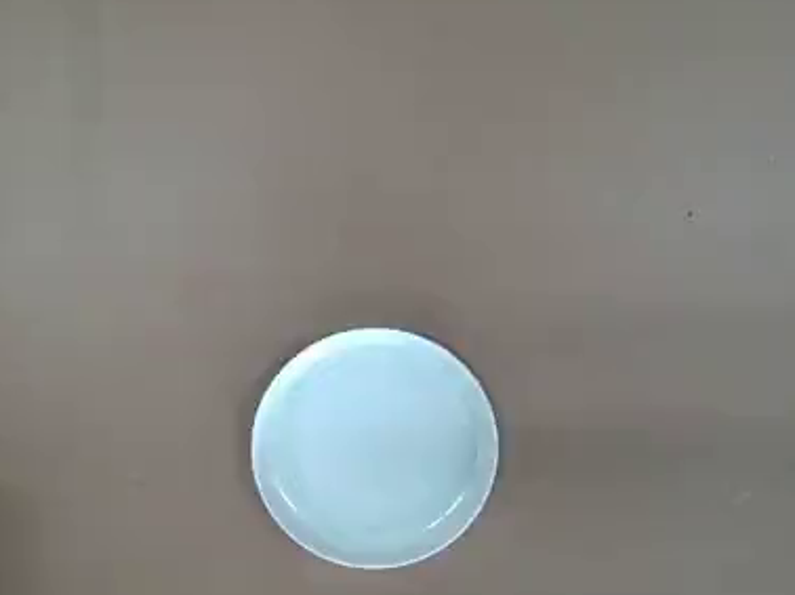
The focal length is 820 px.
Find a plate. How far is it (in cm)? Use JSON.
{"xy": [377, 440], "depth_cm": 62.2}
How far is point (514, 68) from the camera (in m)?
0.590
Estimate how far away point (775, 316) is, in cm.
61.0
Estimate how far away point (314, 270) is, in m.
0.613
